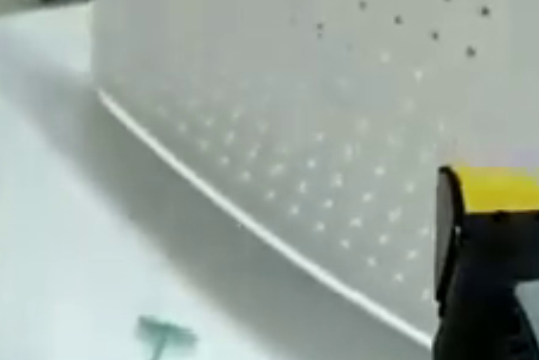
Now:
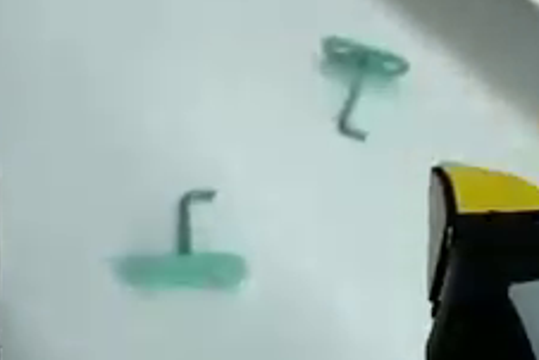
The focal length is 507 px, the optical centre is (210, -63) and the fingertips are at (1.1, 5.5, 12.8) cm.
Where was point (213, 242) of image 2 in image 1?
out of view
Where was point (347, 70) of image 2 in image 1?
[154, 334]
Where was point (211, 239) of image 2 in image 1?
out of view
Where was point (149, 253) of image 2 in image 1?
out of view
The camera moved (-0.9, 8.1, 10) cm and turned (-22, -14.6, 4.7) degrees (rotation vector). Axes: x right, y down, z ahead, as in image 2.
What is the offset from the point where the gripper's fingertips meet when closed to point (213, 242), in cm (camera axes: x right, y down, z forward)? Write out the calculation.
Same point in image 1: out of view, so can't triangulate
Depth by eye: about 17.3 cm
Right of the camera: about 0.1 cm
Down from the camera: about 11.9 cm
Offset = (right, down, depth) - fingertips = (0.1, 11.9, 17.3) - (1.1, 5.5, 12.8) = (-1.0, 6.4, 4.5) cm
Is that point where the fingertips would close? no
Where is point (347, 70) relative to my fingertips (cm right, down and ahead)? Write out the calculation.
Same point in image 1: (154, 334)
Lens distortion: too large to triangulate
Depth by eye: about 24.1 cm
Right of the camera: about 6.8 cm
Down from the camera: about 6.6 cm
Offset = (right, down, depth) - fingertips = (6.8, 6.6, 24.1) - (1.1, 5.5, 12.8) = (5.7, 1.1, 11.3) cm
Is that point where the fingertips would close? no
